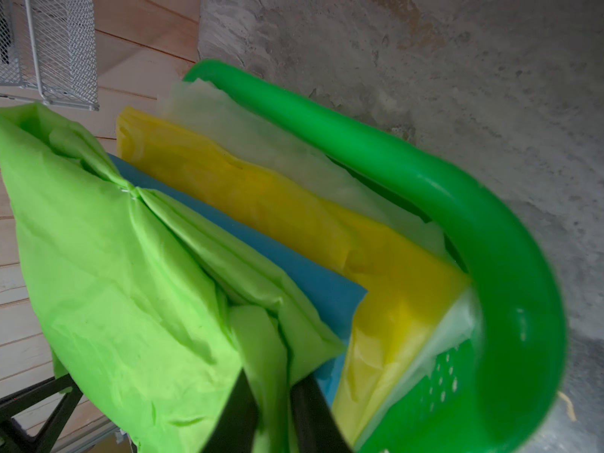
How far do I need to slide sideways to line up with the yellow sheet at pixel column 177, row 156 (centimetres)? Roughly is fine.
Left by 6 cm.
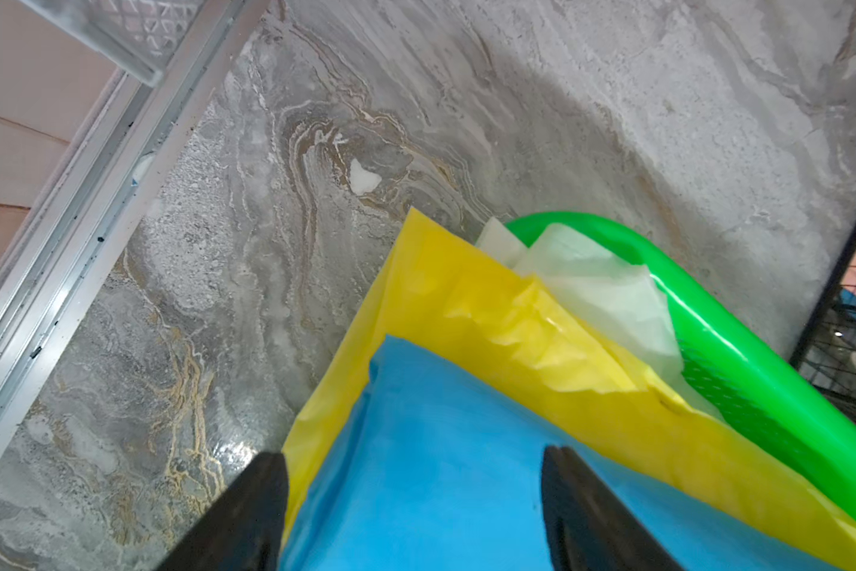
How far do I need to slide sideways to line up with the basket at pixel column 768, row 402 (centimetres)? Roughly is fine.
Right by 16 cm.
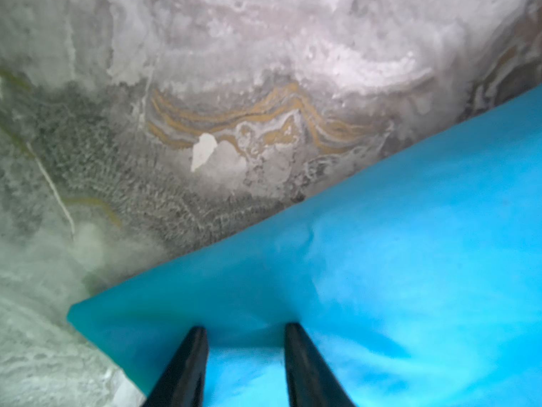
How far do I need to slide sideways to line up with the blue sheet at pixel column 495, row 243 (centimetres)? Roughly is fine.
Right by 9 cm.
